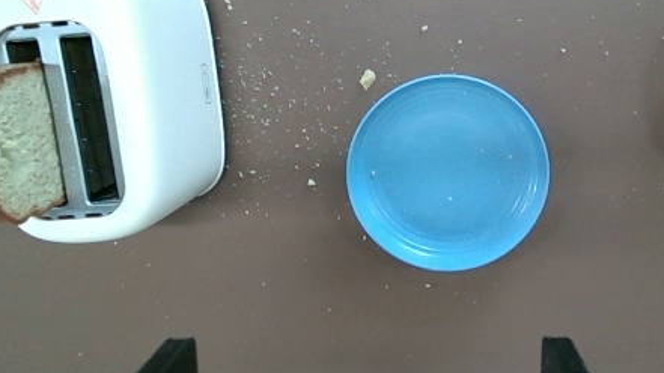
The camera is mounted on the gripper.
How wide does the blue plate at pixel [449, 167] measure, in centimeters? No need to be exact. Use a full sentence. The real width of the blue plate at pixel [449, 167] is roughly 20 cm.
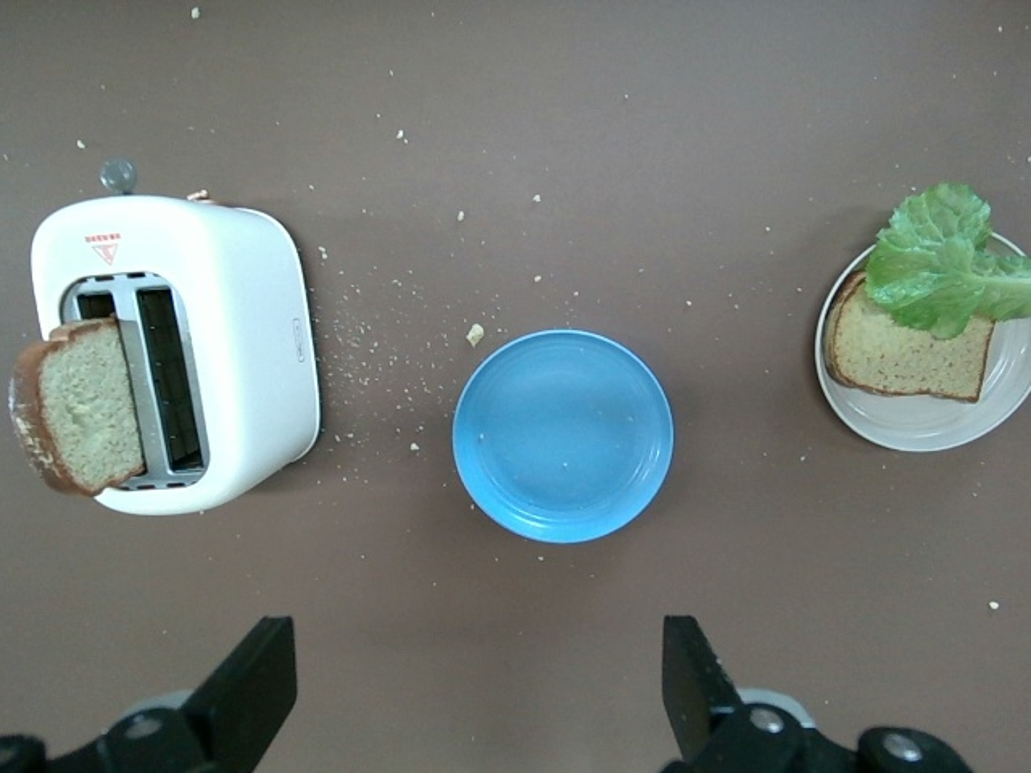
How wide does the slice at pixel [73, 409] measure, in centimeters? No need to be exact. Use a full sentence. The real width of the slice at pixel [73, 409] is roughly 8 cm.
